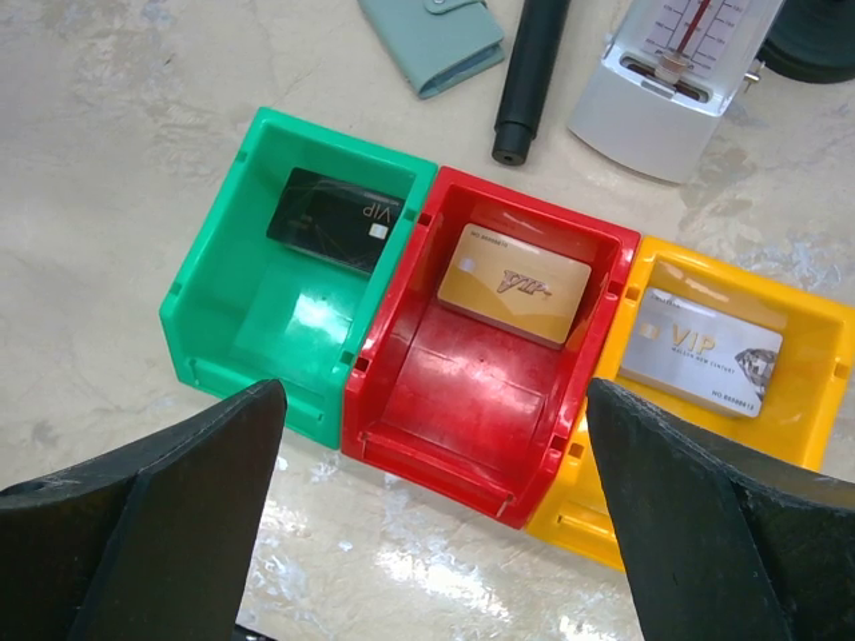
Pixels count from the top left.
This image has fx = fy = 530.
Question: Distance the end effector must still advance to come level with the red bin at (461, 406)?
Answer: 10.5cm.

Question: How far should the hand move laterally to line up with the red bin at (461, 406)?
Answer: 1.7cm right.

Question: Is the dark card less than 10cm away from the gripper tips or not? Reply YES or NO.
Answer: NO.

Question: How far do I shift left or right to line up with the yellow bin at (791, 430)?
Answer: 19.3cm right.

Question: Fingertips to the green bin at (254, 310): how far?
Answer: 26.8cm.

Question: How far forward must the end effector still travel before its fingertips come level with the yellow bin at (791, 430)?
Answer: 5.6cm.

